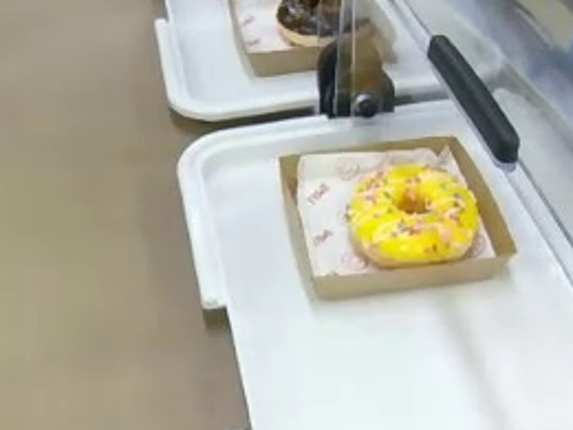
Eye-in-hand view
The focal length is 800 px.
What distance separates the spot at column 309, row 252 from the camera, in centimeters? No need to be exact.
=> roughly 56 cm
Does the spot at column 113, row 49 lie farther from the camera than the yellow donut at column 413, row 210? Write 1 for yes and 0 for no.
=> 1
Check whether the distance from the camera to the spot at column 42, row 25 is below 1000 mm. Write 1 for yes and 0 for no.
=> 1
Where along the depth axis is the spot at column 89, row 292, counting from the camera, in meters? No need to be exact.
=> roughly 0.55 m
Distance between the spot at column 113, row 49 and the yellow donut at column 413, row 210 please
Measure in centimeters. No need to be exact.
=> roughly 40 cm
